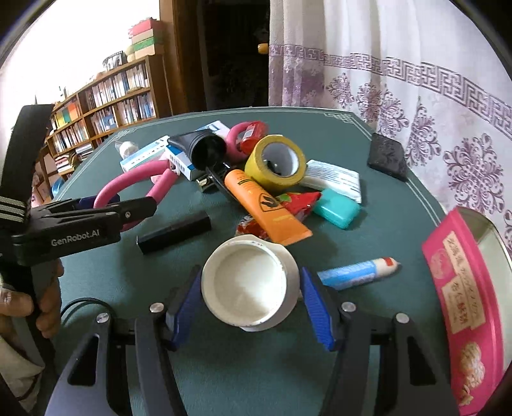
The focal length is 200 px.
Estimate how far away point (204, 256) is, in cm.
18.1
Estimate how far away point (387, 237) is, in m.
0.18
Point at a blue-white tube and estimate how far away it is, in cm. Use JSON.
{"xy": [358, 272], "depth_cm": 14.2}
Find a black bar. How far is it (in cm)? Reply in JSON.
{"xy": [174, 232], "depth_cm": 18.8}
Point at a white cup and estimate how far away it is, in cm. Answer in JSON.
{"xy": [246, 285], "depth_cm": 11.1}
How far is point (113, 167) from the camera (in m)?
0.33
